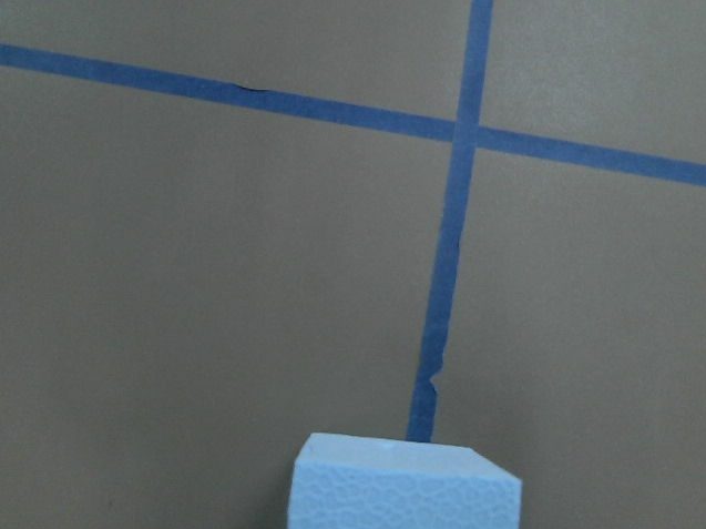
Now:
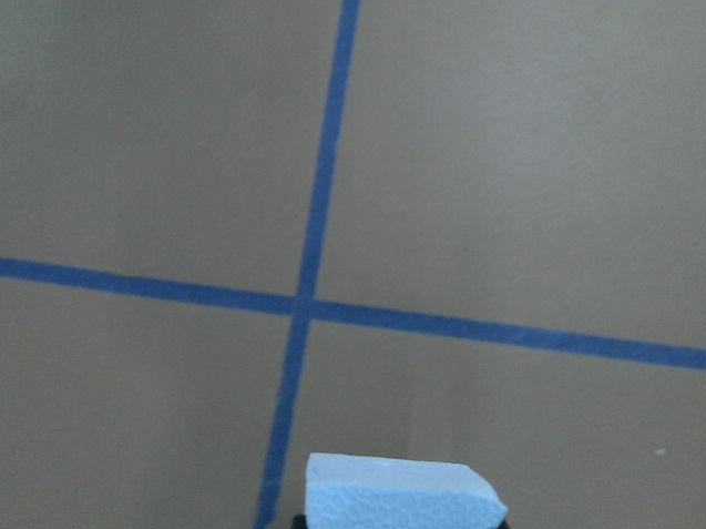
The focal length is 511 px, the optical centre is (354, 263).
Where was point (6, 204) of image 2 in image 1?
[86, 37]
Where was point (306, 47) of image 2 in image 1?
out of view
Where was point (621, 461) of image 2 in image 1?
out of view
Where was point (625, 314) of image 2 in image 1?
out of view
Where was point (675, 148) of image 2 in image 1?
out of view
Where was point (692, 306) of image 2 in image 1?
out of view
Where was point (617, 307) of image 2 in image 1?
out of view
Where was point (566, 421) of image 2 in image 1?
out of view
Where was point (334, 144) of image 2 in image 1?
out of view
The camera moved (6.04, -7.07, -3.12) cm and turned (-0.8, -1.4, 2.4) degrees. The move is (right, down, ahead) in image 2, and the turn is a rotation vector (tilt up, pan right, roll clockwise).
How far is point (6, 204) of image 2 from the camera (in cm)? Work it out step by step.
In image 1: (86, 37)
Lens distortion: small
Without the rotation = (86, 37) rotated by (0.8, 1.4, -2.4) degrees = (91, 42)
Parallax in y = 42 − 204 = -162 px
Pixels from centre = 42 − 263 = -221 px
Depth = (focal length × move down − pixels from centre × move ahead) ÷ parallax = (511 × (-7.07) − (-221) × (-3.12)) ÷ (-162) = (-3612.77 − 689.52) ÷ (-162) = -4302.29 ÷ (-162) = 26.6 cm
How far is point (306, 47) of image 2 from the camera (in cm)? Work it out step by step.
In image 1: out of view, so can't triangulate
Estimated depth ≈ 27.6 cm
